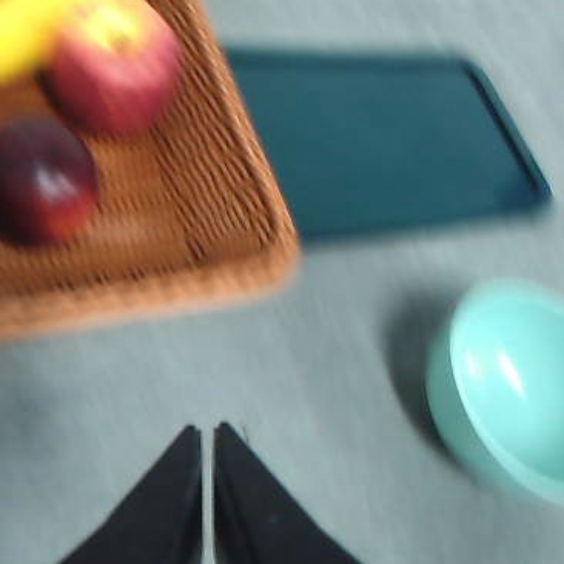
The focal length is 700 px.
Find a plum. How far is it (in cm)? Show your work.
Position in the image: (36, 182)
Opposite edges: (3, 125), (66, 238)
Size in pixels = sqrt((66 - 3)^2 + (238 - 125)^2) = 129 px
Actual size: about 5.9 cm
Distance from the camera = focal length * actual size / size in pixels = 700 * 5.9 / 129 = 32.0 cm
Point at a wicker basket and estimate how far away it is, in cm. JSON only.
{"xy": [213, 236], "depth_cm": 38.4}
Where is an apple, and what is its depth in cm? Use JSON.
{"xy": [113, 60], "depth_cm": 35.5}
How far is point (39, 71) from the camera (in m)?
0.412
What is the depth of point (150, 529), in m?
0.086
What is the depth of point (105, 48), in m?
0.357
